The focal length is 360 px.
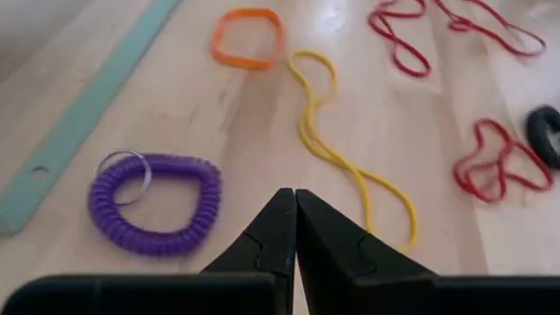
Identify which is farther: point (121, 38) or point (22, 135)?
point (121, 38)

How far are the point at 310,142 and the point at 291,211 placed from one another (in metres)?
0.11

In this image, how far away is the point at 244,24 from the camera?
24.5 centimetres

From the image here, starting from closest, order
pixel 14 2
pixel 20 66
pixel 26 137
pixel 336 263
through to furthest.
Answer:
1. pixel 336 263
2. pixel 26 137
3. pixel 20 66
4. pixel 14 2

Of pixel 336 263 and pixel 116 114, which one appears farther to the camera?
pixel 116 114

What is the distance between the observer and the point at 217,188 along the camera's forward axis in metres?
0.16

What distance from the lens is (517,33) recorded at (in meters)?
0.35

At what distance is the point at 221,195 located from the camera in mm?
162

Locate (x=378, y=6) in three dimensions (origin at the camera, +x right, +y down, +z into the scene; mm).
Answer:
(85, -132, 309)

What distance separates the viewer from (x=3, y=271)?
0.12m

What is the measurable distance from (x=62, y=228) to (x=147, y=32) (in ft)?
0.44

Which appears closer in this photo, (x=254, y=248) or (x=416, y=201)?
(x=254, y=248)

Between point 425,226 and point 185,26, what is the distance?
186 millimetres

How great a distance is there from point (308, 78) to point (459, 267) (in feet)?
0.44

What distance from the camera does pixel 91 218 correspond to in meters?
0.14

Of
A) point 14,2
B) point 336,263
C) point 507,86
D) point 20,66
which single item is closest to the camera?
point 336,263

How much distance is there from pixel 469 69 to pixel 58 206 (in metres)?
0.29

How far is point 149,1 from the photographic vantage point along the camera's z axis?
23.4 cm

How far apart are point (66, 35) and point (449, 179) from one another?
23.5 cm

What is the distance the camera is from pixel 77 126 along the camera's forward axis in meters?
0.16

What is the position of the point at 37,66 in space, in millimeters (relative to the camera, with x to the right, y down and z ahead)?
(-128, -48, 179)

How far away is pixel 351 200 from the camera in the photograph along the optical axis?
179mm

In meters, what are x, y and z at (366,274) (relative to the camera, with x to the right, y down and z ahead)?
(0.014, 0.019, 0.059)
